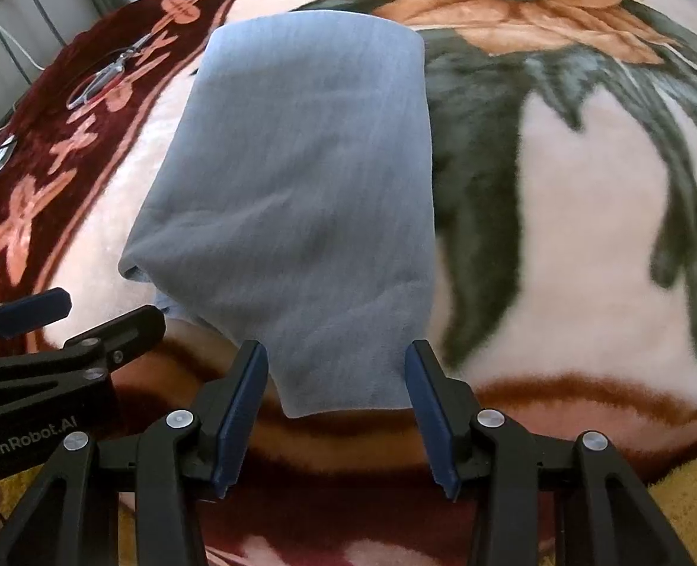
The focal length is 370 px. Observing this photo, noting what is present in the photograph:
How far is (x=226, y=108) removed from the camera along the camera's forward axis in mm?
190

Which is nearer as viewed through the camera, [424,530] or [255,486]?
[424,530]

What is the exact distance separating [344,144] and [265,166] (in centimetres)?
4.2

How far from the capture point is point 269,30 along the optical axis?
7.39 inches

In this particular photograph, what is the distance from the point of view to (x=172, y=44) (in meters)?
0.431

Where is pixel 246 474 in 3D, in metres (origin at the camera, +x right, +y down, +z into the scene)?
(-0.051, 0.098, 0.163)

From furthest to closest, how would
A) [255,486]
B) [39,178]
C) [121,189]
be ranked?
[39,178], [121,189], [255,486]

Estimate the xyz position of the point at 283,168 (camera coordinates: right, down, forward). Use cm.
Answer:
(-3.2, -5.6, 17.1)

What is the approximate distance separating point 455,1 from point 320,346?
0.467 m

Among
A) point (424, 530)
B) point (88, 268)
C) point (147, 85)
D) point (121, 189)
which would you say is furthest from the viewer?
point (147, 85)

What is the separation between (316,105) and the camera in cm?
17.6

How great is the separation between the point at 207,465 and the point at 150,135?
32.8cm

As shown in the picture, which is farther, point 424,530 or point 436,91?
point 436,91

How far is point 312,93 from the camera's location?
0.178m

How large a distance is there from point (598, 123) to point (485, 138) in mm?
92

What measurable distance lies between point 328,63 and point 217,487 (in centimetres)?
20.1

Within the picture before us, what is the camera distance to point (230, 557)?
159 mm

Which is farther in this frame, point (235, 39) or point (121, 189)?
point (121, 189)

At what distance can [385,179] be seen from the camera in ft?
0.514

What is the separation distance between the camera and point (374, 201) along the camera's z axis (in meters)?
0.156

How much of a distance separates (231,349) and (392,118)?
0.142 meters

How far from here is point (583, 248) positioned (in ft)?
0.543

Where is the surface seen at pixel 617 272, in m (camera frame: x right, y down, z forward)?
(0.144, -0.003, 0.157)
